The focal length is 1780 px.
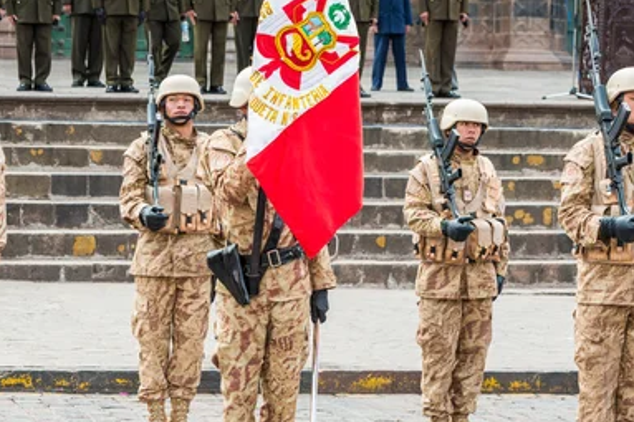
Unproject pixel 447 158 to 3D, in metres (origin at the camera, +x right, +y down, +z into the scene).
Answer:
(0.79, -0.32, 10.86)

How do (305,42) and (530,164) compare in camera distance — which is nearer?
(305,42)

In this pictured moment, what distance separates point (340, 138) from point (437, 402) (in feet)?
8.00

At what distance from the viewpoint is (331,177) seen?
29.1 feet

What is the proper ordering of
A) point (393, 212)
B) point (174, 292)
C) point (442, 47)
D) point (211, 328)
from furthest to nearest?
point (442, 47)
point (393, 212)
point (211, 328)
point (174, 292)

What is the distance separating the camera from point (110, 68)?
20.7 metres

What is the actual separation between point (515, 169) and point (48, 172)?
5065 millimetres

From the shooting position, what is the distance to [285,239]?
8.65m

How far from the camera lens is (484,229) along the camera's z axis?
10845 millimetres

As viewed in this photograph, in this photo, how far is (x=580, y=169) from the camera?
9207 millimetres

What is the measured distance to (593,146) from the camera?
9.23m

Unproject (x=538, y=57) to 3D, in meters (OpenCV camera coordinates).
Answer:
(3.53, -2.45, 28.53)

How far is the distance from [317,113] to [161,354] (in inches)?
93.5

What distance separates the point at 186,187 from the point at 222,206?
1.93 metres

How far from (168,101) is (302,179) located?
93.0 inches

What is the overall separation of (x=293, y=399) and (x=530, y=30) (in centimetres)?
2108

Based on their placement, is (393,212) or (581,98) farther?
(581,98)

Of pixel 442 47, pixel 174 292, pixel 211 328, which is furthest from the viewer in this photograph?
pixel 442 47

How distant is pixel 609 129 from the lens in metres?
9.09

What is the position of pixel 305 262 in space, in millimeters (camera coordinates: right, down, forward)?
(-57, 250, 8699)

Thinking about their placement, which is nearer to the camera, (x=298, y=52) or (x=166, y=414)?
(x=298, y=52)

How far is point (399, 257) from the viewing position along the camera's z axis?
58.3ft

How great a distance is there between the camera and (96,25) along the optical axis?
2187 cm
